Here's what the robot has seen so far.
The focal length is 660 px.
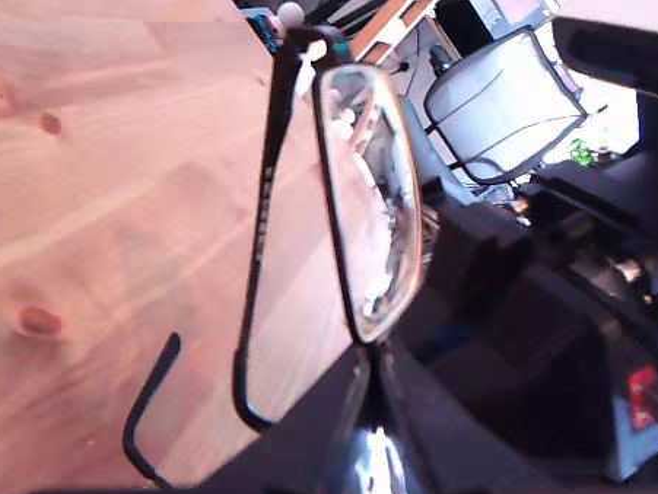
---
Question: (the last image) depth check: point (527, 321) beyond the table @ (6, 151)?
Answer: No.

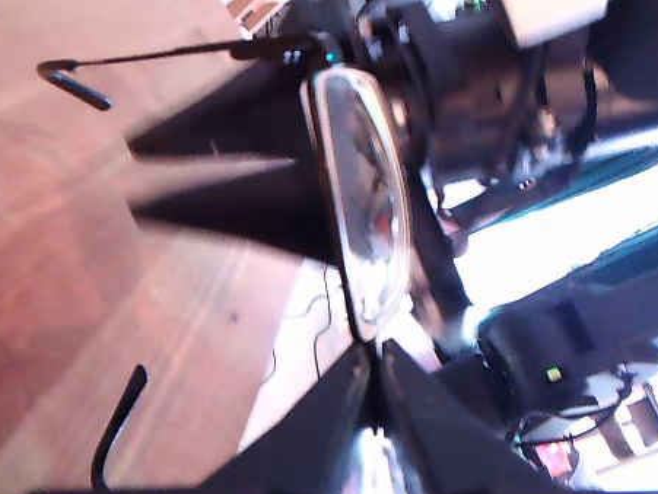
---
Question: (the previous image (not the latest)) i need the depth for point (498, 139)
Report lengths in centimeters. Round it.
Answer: Approximately 306cm.

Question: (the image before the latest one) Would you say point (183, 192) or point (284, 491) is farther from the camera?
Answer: Point (183, 192).

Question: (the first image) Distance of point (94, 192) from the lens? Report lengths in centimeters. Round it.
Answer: Approximately 29cm.

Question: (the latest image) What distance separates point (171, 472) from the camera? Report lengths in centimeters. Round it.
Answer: Approximately 26cm.

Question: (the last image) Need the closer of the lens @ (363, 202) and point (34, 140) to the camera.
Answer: The lens @ (363, 202).

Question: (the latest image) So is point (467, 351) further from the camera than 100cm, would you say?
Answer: No.

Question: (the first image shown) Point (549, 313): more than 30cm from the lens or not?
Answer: No.

